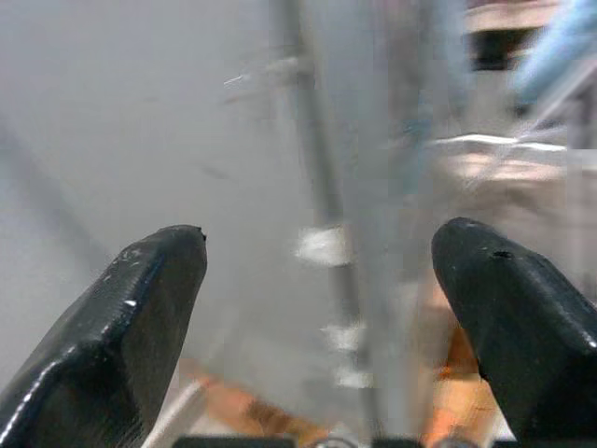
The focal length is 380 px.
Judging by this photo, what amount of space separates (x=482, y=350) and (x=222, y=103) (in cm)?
22.3

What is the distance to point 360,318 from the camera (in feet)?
1.160

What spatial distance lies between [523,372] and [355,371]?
1.273 feet

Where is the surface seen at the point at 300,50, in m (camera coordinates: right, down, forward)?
(0.001, -0.095, 0.206)

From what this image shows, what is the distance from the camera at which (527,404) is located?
0.068 meters

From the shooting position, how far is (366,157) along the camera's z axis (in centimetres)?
24.6

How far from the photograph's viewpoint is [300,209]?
0.286 m

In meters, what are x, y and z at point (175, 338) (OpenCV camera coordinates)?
(-0.027, 0.024, 0.081)

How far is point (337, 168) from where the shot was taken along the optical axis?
249 millimetres

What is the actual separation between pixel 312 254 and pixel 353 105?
0.444ft

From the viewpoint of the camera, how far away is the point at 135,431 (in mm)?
67

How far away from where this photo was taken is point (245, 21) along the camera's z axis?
206mm

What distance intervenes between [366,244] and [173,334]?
226mm

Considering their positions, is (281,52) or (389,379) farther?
(389,379)

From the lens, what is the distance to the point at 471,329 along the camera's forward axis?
0.278ft

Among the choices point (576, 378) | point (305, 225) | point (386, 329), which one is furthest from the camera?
point (386, 329)

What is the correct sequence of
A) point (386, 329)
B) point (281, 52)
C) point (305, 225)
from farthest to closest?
point (386, 329) → point (305, 225) → point (281, 52)

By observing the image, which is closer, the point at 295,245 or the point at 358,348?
the point at 295,245

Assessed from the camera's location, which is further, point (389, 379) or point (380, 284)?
point (389, 379)

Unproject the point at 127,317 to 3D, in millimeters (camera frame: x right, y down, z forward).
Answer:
(-27, 15, 60)

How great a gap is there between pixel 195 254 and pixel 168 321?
2.3 centimetres

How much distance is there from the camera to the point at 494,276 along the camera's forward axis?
7.4 cm
